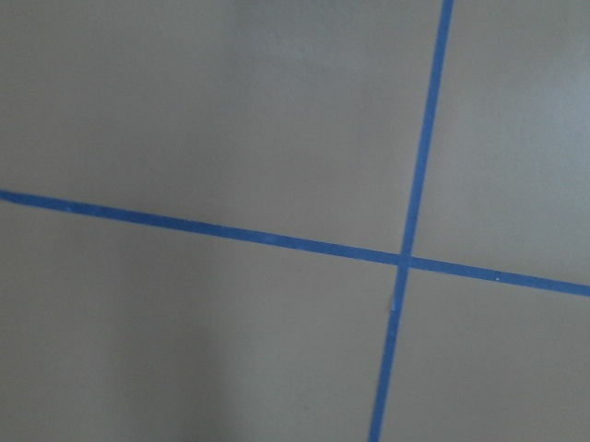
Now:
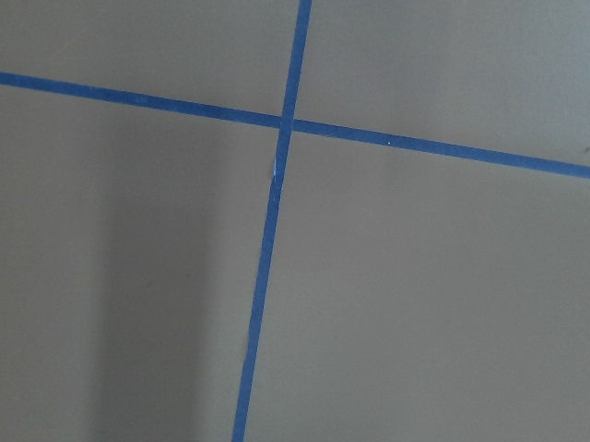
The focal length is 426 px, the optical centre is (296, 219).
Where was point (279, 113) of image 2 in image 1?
[398, 252]
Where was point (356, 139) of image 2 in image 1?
[468, 276]
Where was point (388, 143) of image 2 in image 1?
[497, 279]
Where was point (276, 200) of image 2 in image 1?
[394, 333]
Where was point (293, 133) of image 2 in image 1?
[410, 269]
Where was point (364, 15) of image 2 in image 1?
[474, 163]
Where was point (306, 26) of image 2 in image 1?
[423, 172]
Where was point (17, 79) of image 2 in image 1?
[152, 217]
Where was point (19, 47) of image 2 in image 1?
[155, 187]
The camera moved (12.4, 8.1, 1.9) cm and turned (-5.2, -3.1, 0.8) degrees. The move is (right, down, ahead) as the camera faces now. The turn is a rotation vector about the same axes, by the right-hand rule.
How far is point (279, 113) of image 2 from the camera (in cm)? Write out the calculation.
In image 1: (398, 252)
Lens distortion: small
Corrected for the turn = (398, 252) rotated by (5.2, 3.1, -0.8) degrees = (423, 212)
Shift in x = 423 - 279 = 144 px
Pixels from centre = 423 - 296 = 127 px
Depth = (focal length * move right - pixels from centre * move ahead) / shift = (426 * 12.4 - 127 * 1.9) / 144 = (5282.4 - 241.3) / 144 = 5041.1 / 144 = 35.0 cm
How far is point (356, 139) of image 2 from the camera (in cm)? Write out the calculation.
In image 1: (468, 276)
Lens distortion: small
Corrected for the turn = (468, 276) rotated by (5.2, 3.1, -0.8) degrees = (494, 235)
Shift in x = 494 - 356 = 138 px
Pixels from centre = 494 - 296 = 198 px
Depth = (focal length * move right - pixels from centre * move ahead) / shift = (426 * 12.4 - 198 * 1.9) / 138 = (5282.4 - 376.2) / 138 = 4906.2 / 138 = 35.6 cm
